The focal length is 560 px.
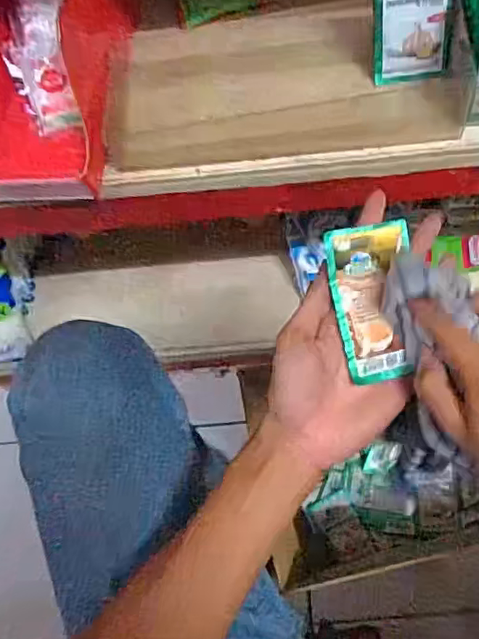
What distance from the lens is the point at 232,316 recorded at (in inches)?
37.75

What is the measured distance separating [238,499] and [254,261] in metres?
0.612

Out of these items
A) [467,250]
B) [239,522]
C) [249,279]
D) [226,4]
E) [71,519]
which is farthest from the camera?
[249,279]

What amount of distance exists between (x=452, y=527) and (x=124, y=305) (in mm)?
607

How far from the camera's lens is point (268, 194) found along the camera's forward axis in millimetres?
900

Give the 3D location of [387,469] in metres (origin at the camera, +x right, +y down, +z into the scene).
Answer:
(0.218, 0.221, 0.784)

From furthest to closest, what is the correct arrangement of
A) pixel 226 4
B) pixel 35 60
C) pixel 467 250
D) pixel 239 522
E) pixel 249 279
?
1. pixel 249 279
2. pixel 467 250
3. pixel 226 4
4. pixel 35 60
5. pixel 239 522

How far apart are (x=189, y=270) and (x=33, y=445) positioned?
0.526 m

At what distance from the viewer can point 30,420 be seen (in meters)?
0.449

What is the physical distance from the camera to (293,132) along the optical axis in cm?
53.7

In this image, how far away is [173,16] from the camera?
1.887 ft

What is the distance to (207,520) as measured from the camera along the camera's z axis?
1.197 ft

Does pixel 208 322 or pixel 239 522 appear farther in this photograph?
pixel 208 322

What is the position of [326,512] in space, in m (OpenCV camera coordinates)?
(0.129, 0.284, 0.795)

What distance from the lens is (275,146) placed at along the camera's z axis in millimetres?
536

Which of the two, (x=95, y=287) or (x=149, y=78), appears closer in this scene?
(x=149, y=78)

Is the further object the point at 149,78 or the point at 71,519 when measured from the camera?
the point at 149,78

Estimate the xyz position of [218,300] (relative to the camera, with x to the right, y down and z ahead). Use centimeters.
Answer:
(-3.1, -2.9, 95.4)

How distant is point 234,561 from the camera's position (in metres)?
0.357

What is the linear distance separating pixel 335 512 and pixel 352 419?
48.0 cm

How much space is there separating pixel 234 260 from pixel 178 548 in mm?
626

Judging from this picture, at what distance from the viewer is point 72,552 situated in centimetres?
42.8

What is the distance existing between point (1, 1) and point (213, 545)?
47.4cm
